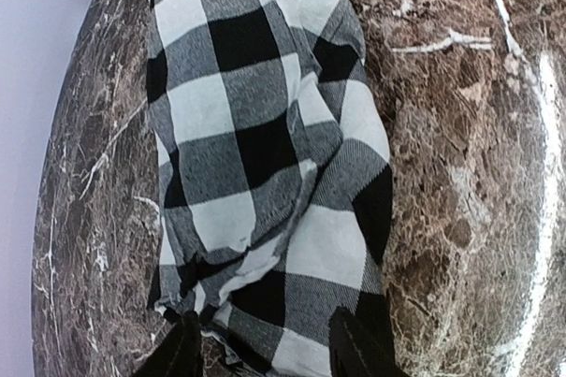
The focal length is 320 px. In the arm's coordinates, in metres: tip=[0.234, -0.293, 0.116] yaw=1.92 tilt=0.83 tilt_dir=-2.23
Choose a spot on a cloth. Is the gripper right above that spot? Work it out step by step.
Cloth: pixel (273, 148)
Where the gripper would land: (334, 289)
Offset right in the picture ≈ -0.035 m
Offset up in the picture ≈ 0.080 m
Picture right, in the arm's axes = (cos(yaw), sin(yaw)) = (cos(1.92), sin(1.92)) = (-0.342, 0.940)
Picture up, in the arm's axes = (-sin(yaw), cos(yaw)) = (-0.940, -0.342)
Move = offset right * picture right + offset up * picture up = -0.035 * (-0.342, 0.940) + 0.080 * (-0.940, -0.342) = (-0.063, -0.060) m
Target = tip + move = (0.234, -0.293) + (-0.063, -0.060) = (0.171, -0.353) m
Distance to move = sqrt((-0.063)^2 + (-0.060)^2) = 0.087 m
Lined up (within 0.02 m)? 0.087 >= 0.02, so no
